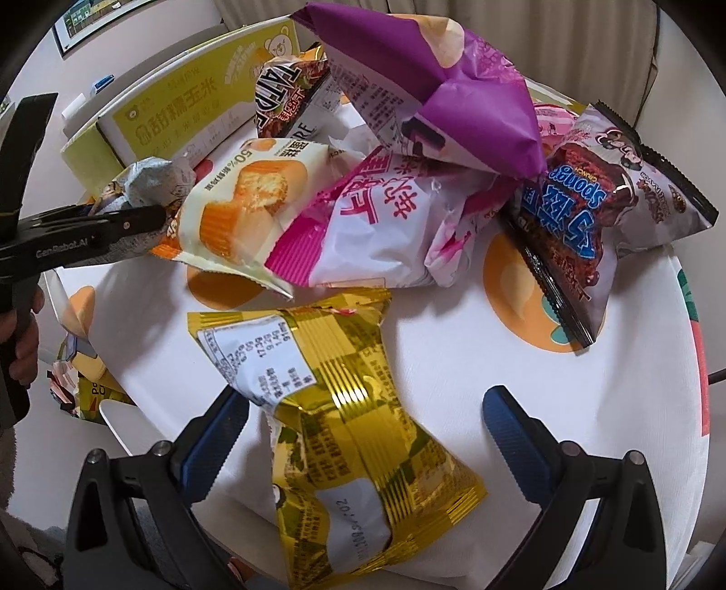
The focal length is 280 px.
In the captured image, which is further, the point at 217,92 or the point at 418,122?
the point at 217,92

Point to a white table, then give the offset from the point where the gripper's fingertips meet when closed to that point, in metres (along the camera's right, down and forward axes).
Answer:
(454, 318), offset (0.041, -0.032, -0.005)

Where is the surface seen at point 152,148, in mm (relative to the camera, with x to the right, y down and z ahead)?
(-194, -147, 167)

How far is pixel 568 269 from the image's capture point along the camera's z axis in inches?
4.38

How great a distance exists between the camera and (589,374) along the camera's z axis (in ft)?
0.335

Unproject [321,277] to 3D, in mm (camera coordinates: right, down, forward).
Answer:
(-16, -12, 105)

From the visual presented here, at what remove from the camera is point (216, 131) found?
22.7 cm

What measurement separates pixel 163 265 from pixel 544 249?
24.6 centimetres

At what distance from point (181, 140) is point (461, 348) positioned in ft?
0.984

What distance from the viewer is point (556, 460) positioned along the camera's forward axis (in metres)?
0.056

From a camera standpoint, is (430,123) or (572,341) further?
(572,341)

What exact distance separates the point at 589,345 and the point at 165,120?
14.15 inches

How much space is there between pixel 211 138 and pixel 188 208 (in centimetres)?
18.6

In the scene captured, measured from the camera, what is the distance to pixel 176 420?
0.383 ft

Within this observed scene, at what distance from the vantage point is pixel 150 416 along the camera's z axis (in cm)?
11.8

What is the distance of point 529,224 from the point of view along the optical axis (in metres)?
0.129

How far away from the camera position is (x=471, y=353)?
0.381 feet

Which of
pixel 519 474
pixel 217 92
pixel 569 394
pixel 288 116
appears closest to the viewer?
pixel 519 474

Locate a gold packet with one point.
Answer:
[345,418]
